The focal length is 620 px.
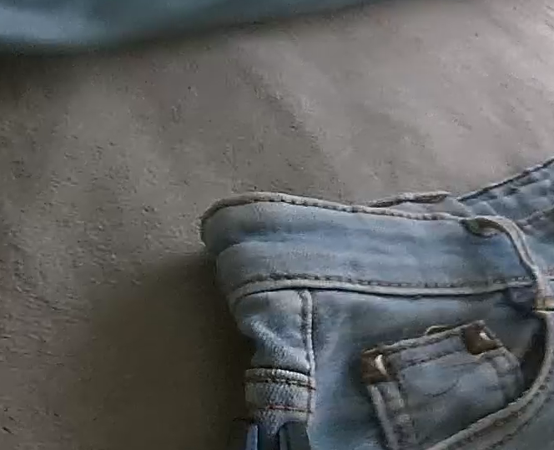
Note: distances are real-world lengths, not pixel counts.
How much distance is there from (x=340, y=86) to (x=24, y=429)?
0.679 feet

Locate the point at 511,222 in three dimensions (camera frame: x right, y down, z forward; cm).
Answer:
(9.5, -0.2, 24.3)

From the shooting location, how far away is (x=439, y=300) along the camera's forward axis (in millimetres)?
207

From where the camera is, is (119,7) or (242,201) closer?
(242,201)

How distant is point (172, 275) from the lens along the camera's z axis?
0.656ft

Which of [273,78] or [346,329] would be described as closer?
[346,329]

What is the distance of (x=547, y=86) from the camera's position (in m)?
0.370

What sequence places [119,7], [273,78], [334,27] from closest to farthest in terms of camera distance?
[119,7]
[273,78]
[334,27]

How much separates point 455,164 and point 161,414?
17.9cm

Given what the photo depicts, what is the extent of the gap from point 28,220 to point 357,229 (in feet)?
0.361

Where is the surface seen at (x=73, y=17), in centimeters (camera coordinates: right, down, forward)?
(-7.6, -8.0, 22.0)

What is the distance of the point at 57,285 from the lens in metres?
0.186

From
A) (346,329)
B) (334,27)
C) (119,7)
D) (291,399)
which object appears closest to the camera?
(291,399)

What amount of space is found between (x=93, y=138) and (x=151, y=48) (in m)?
0.063

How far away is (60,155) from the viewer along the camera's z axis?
21.7cm

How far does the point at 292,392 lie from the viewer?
16.1cm

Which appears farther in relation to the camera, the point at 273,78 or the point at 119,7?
the point at 273,78

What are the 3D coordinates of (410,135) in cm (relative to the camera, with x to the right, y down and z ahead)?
(6.1, -4.2, 28.3)

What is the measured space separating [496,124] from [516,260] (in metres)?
0.114

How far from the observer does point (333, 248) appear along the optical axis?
0.200 metres

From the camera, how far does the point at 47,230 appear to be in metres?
0.197

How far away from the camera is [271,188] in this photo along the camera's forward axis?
9.31 inches

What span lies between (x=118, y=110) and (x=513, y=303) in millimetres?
166
